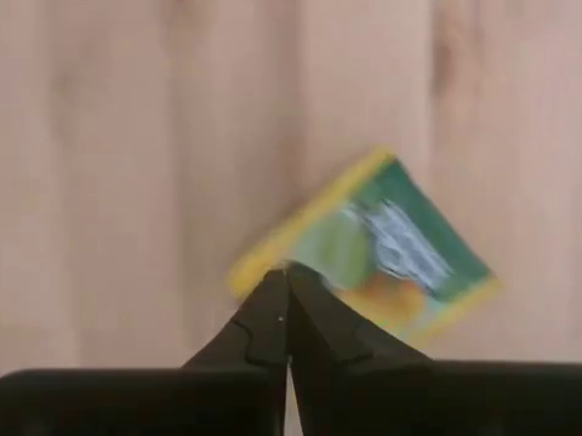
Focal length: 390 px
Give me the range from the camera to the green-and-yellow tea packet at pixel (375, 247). 0.14 meters
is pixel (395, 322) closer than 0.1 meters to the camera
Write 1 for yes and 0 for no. 0
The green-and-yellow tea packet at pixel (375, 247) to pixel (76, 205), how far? 0.11 meters
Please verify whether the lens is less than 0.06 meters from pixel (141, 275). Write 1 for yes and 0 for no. 0
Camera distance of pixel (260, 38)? 0.13 meters
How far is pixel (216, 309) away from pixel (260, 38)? 0.10 meters
